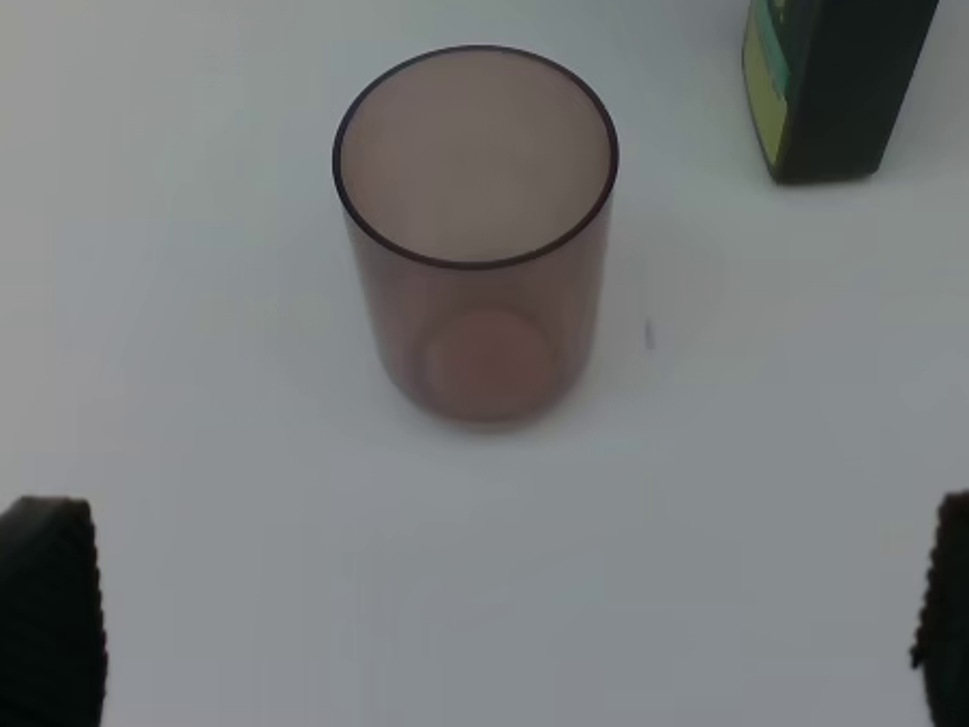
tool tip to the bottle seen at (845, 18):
263 mm
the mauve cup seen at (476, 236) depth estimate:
382 mm
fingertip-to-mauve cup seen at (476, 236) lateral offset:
3 mm left
